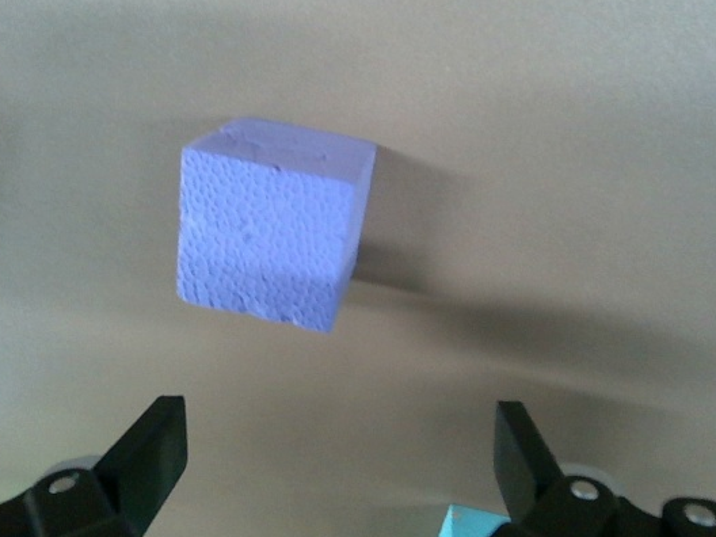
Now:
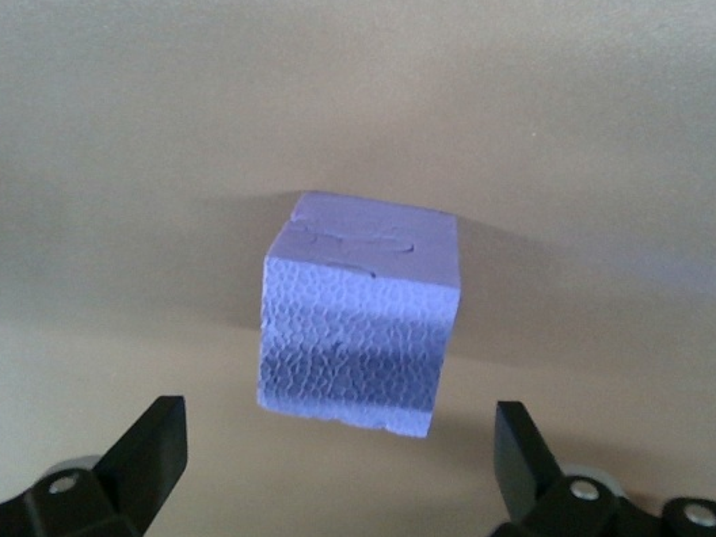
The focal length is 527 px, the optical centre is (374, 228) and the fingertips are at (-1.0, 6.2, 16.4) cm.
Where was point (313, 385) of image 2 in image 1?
[227, 278]
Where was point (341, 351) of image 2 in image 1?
[251, 243]
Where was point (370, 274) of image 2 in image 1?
[275, 167]
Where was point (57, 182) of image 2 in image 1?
[14, 100]
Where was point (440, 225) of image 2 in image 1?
[358, 148]
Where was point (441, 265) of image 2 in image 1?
[344, 168]
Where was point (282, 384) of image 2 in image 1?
[199, 276]
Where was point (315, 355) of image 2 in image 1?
[228, 247]
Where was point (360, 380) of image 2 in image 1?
[268, 273]
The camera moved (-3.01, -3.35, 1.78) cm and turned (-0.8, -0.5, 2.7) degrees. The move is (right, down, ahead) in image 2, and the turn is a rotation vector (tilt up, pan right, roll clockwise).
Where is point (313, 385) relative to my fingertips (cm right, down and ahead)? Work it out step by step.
In image 1: (227, 278)
Lens distortion: small
Without the rotation = (227, 278) rotated by (0.8, 0.5, -2.7) degrees = (234, 277)
Shift in y = 277 - 385 = -108 px
Pixels from centre = 277 - 228 = 49 px
Depth = (focal length · move down - pixels from centre · move ahead) / shift = (527 · (-3.35) - 49 · 1.78) / (-108) = (-1765.45 - 87.22) / (-108) = -1852.67 / (-108) = 17.2 cm
Right of the camera = (x - centre x) · depth / focal length = (313 - 374) · 17.2 / 527 = -2.0 cm
Down from the camera = (y - centre y) · depth / focal length = (385 - 228) · 17.2 / 527 = 5.1 cm
From the fingertips = (right, down, depth) - fingertips = (-2.0, 5.1, 17.2) - (-1.0, 6.2, 16.4) = (-1.0, -1.1, 0.8) cm
Between the fingers? maybe
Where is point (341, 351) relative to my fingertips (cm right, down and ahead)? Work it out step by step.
In image 1: (251, 243)
Lens distortion: small
Without the rotation = (251, 243) rotated by (0.8, 0.5, -2.7) degrees = (257, 241)
Shift in y = 241 - 351 = -110 px
Pixels from centre = 241 - 228 = 13 px
Depth = (focal length · move down - pixels from centre · move ahead) / shift = (527 · (-3.35) - 13 · 1.78) / (-110) = (-1765.45 - 23.14) / (-110) = -1788.59 / (-110) = 16.3 cm
Right of the camera = (x - centre x) · depth / focal length = (341 - 374) · 16.3 / 527 = -1.0 cm
Down from the camera = (y - centre y) · depth / focal length = (351 - 228) · 16.3 / 527 = 3.8 cm
From the fingertips = (right, down, depth) - fingertips = (-1.0, 3.8, 16.3) - (-1.0, 6.2, 16.4) = (0.0, -2.4, -0.1) cm
Between the fingers? no
